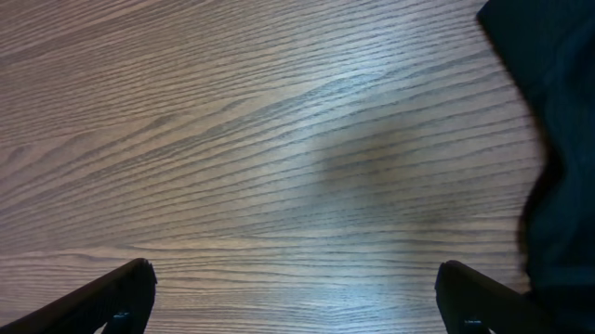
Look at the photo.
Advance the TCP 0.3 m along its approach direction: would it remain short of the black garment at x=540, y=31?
No
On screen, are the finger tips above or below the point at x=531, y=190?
Below
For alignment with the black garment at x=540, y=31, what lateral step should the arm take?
Right: 6.1 in
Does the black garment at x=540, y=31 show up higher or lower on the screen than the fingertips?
Higher
